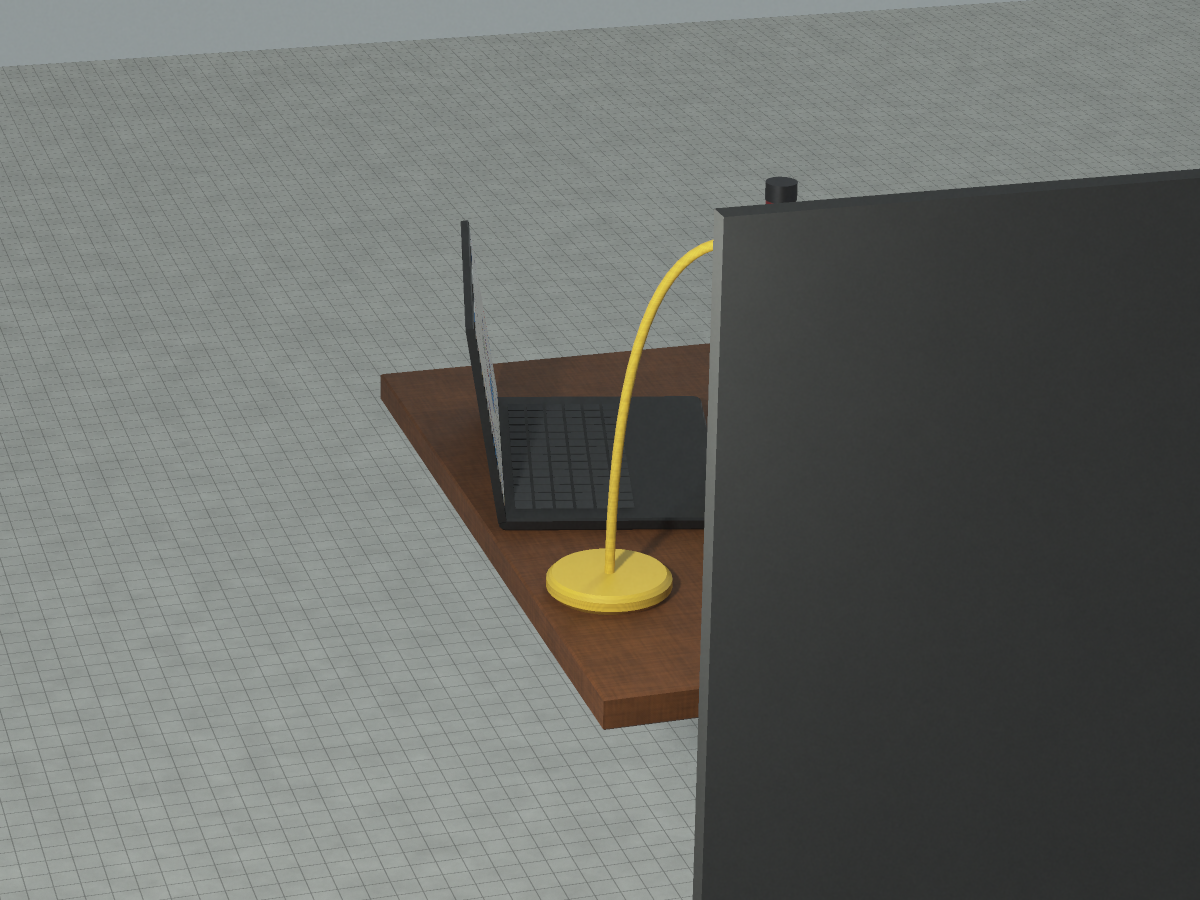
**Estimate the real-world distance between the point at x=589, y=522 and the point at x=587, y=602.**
0.18 m

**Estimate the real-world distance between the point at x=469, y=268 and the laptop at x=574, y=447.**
0.21 m

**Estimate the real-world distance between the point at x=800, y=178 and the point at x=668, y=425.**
3.36 m

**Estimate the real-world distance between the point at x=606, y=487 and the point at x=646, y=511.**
0.07 m

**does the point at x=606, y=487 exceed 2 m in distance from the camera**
yes

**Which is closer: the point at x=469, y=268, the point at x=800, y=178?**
the point at x=469, y=268

